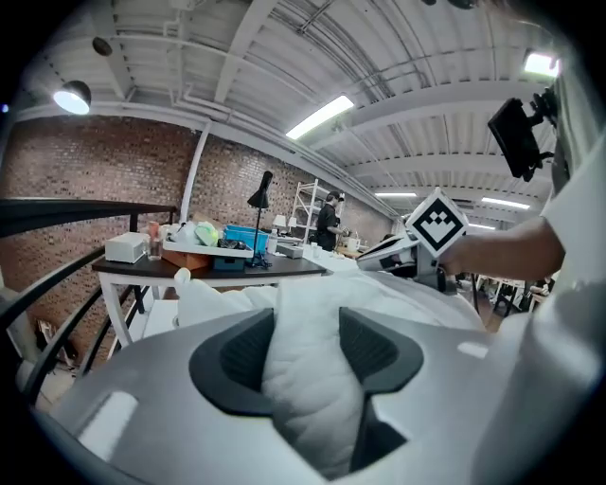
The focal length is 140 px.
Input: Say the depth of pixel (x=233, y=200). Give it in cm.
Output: Estimated at 246 centimetres.
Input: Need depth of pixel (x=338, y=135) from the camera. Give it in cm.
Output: Looks like 210 centimetres.
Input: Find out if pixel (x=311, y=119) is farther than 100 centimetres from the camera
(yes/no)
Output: yes
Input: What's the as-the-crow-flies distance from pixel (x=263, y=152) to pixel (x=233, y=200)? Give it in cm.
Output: roughly 117 centimetres
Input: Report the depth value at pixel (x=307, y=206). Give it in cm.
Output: Somewhere near 303 centimetres.
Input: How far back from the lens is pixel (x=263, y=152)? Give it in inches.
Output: It's about 104 inches away.
